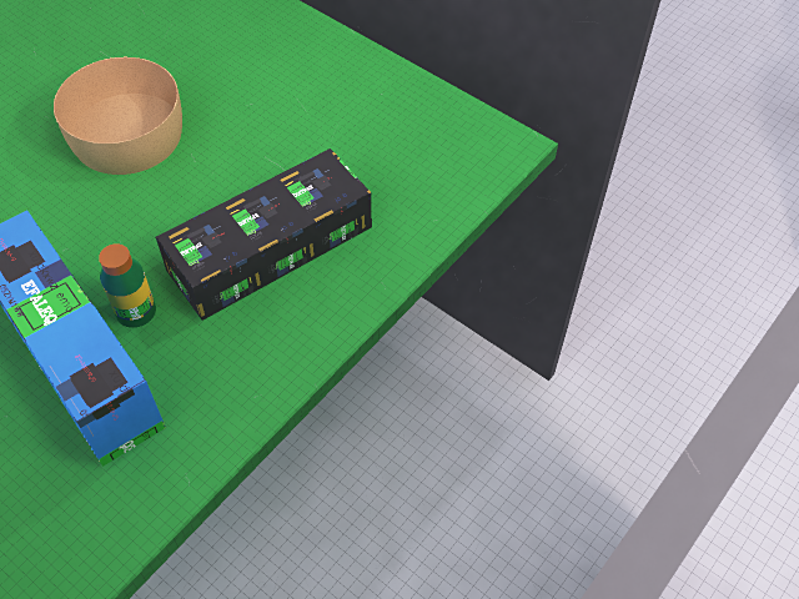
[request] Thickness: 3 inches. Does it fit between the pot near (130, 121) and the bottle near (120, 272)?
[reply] yes
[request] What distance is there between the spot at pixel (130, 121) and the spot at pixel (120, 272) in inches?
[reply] roughly 12 inches
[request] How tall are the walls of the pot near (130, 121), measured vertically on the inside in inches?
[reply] roughly 2 inches
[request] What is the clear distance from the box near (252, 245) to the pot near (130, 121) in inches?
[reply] roughly 6 inches
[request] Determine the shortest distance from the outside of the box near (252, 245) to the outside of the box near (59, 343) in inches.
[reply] roughly 4 inches
